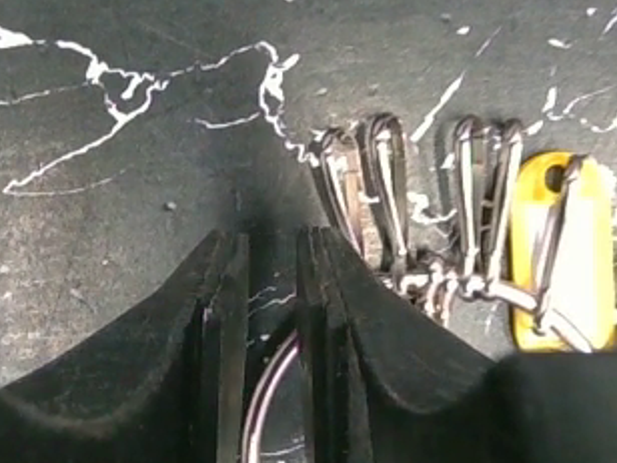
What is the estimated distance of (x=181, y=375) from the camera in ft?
0.28

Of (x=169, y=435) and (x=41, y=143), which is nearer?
(x=169, y=435)

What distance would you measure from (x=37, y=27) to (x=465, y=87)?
94 millimetres

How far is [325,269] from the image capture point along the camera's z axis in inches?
4.91

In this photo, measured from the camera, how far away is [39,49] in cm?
16.5

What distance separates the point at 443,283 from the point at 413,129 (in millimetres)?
35

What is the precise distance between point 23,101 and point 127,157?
2.5 cm

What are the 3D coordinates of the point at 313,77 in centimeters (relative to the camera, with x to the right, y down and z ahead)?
(0.1, -3.4, 17.0)

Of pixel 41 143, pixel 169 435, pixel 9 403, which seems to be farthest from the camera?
pixel 41 143

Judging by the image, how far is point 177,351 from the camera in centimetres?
8.9

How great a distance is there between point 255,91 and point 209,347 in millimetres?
78

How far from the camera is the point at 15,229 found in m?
0.17

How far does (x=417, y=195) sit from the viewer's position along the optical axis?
0.17 m

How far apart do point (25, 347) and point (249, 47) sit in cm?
8.1

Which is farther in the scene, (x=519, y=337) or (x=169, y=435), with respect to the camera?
(x=519, y=337)

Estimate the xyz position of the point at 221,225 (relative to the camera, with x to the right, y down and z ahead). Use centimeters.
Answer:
(-1.9, -0.2, 17.2)

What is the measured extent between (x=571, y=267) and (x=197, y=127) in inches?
3.47

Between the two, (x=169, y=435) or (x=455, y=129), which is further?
(x=455, y=129)

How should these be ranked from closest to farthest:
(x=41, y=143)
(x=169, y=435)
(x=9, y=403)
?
(x=9, y=403) → (x=169, y=435) → (x=41, y=143)

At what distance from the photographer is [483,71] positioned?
0.567 feet

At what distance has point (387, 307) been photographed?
104 mm

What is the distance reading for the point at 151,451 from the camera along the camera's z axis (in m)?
0.06

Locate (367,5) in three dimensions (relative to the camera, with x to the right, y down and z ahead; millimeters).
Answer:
(13, -50, 169)
